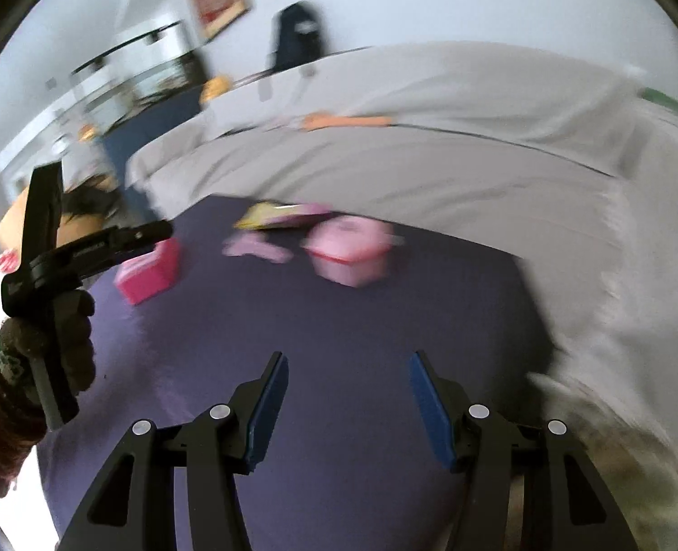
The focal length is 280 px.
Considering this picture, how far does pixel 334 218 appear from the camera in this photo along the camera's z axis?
13.42 inches

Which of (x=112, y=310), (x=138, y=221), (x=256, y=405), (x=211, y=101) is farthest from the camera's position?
(x=138, y=221)

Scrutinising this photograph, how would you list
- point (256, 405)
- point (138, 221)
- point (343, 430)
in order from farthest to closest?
point (138, 221) → point (343, 430) → point (256, 405)

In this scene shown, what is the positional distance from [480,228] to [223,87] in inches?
82.19

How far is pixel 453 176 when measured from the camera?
43.1 centimetres

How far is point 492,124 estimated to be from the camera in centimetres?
57.7

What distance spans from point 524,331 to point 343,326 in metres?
0.153

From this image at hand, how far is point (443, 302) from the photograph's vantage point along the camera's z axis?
0.696ft

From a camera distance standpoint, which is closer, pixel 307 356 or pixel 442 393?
pixel 442 393

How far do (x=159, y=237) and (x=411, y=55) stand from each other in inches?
32.56

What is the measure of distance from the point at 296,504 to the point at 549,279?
317 mm

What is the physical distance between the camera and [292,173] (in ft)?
1.958

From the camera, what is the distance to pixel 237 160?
92.2 centimetres

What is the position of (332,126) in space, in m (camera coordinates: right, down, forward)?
(-0.026, -0.523, 0.886)

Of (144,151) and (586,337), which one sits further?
(144,151)

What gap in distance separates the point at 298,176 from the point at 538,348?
534mm

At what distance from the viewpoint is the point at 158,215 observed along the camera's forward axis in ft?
5.492

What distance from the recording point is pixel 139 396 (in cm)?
19.2

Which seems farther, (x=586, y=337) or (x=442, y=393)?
(x=586, y=337)

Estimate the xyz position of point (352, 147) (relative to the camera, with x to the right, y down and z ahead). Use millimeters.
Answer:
(32, -312, 632)

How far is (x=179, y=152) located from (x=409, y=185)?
1779 mm

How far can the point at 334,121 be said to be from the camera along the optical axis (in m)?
0.898

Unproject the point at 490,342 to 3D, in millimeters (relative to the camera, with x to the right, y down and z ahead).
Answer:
(108, 47, 175)
